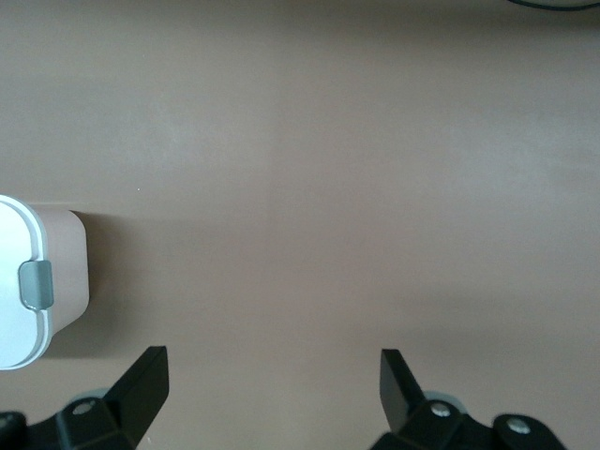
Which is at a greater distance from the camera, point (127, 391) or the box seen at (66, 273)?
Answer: the box seen at (66, 273)
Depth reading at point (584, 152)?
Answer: 58.6 centimeters
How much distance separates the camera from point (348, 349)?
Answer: 62.5 centimeters
